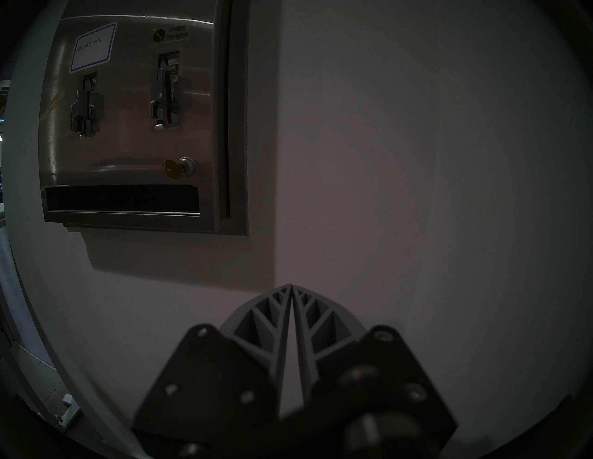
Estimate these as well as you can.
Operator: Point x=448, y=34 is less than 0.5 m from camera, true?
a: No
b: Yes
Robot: b
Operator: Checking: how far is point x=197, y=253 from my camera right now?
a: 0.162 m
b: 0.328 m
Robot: b
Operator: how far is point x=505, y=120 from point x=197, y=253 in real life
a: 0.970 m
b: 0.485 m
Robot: b
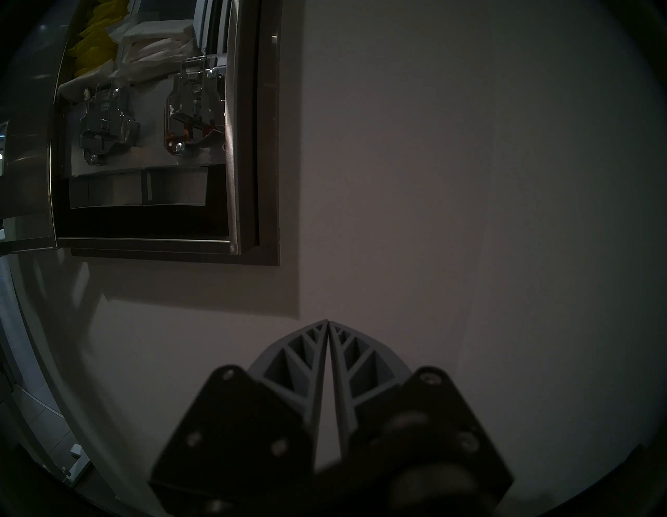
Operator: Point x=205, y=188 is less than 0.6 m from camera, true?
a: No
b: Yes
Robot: b
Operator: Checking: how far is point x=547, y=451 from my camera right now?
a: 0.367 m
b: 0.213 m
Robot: a
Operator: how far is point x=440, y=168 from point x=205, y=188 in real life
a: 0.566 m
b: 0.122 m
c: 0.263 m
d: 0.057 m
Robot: c
